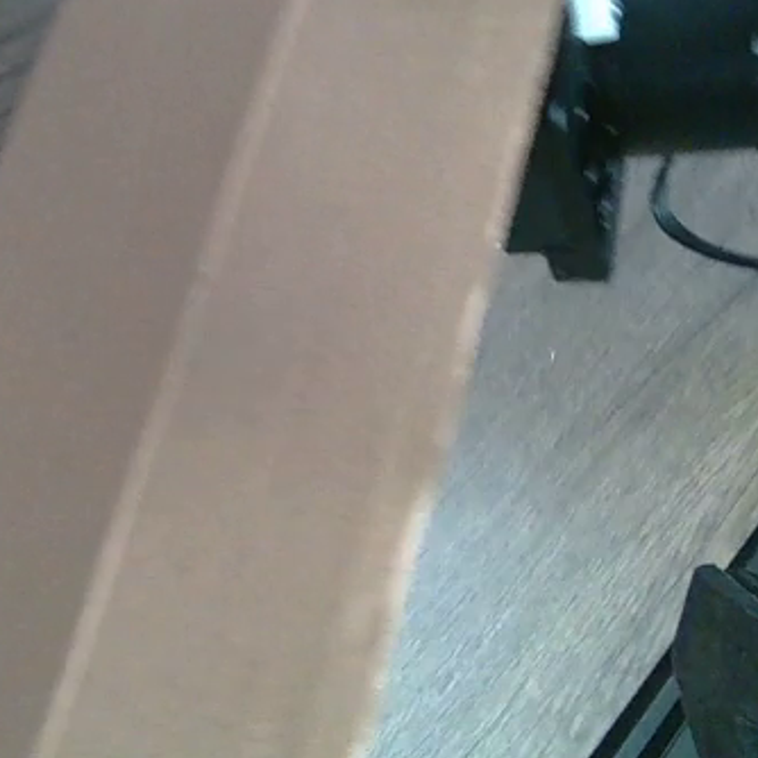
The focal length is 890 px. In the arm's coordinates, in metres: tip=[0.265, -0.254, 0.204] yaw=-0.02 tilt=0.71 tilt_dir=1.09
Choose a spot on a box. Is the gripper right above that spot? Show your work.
Box: at (144, 511)
Where the gripper would land: (150, 573)
Gap right in the image ≈ 0.000 m
Gap up in the image ≈ 0.010 m
Image right, in the arm's axes = (cos(yaw), sin(yaw)) = (cos(-0.02), sin(-0.02)) = (1.000, -0.020)
Image up, in the arm's axes = (-sin(yaw), cos(yaw)) = (0.020, 1.000)
Move = gap right * image right + gap up * image up = 0.000 * (1.000, -0.020) + 0.010 * (0.020, 1.000) = (0.000, 0.010) m
Goal = tip + move = (0.265, -0.254) + (0.000, 0.010) = (0.265, -0.244) m
Length of the move = sqrt(0.000^2 + 0.010^2) = 0.010 m
Lined up (within 0.02 m)? 0.010 < 0.02, so yes
